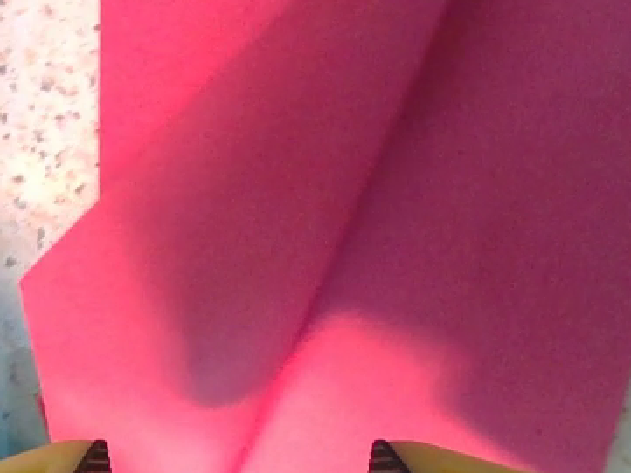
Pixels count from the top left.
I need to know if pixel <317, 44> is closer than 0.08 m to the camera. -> No.
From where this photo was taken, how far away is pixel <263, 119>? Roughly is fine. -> ~0.11 m.
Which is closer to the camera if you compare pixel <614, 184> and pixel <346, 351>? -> Pixel <614, 184>.
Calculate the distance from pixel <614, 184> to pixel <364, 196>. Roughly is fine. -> ~0.03 m.
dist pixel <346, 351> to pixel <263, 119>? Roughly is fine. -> ~0.04 m.
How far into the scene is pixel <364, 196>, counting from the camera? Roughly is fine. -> ~0.11 m.
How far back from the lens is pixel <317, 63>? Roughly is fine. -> ~0.10 m.
